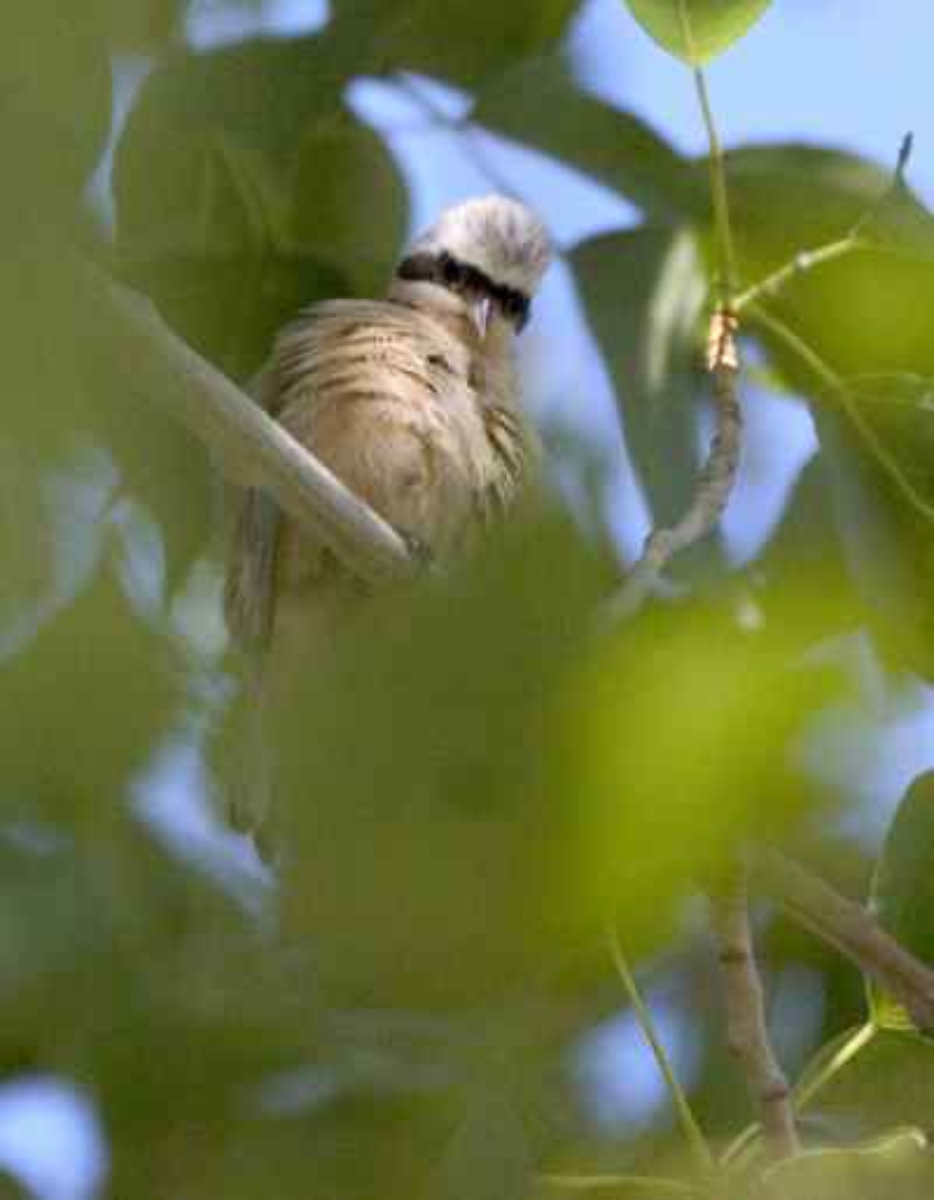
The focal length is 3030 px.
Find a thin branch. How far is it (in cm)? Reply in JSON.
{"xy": [244, 433], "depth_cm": 44.5}
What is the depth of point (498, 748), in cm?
25.5
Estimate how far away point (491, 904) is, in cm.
26.0
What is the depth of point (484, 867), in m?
0.258
